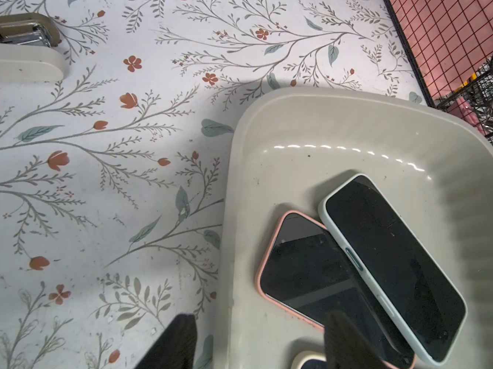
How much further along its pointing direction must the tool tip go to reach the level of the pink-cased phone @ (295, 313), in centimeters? About 6.8 cm.
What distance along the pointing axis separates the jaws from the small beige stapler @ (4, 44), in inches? About 6.1 in.
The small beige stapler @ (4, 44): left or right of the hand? Left.
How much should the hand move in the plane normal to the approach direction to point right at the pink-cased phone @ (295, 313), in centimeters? Right: 3.0 cm, down: 8.3 cm.
